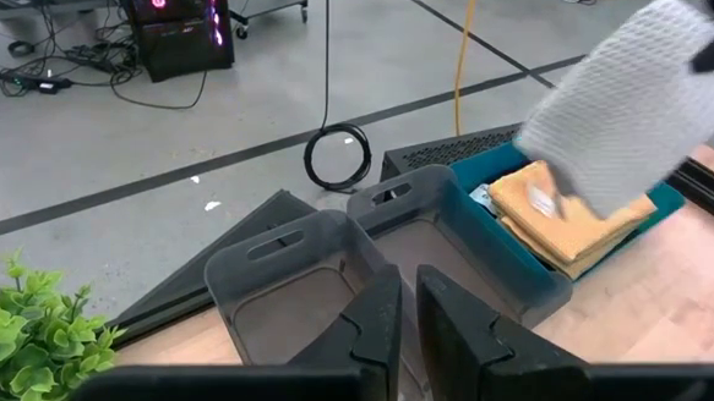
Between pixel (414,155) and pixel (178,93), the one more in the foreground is pixel (414,155).
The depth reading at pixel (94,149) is 1.73 meters.
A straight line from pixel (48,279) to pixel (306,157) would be 1.34 meters long.
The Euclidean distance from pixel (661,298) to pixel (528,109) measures 2.10 meters.
